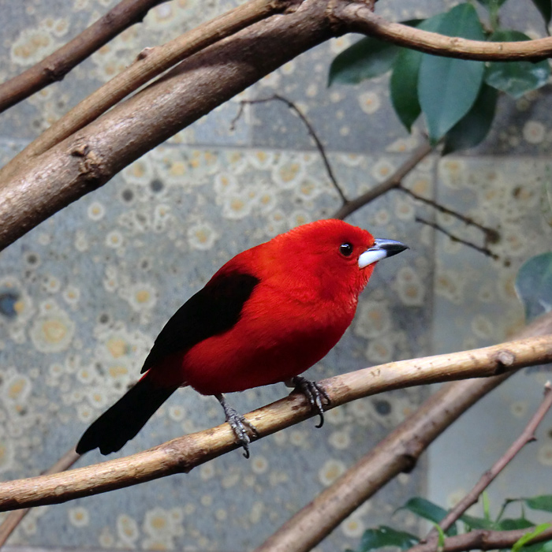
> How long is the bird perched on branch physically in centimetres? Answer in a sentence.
The object referred to as the bird perched on branch is roughly 17.1cm long.
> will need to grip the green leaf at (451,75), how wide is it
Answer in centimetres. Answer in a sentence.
The green leaf at (451,75) measures 3.4cm across.
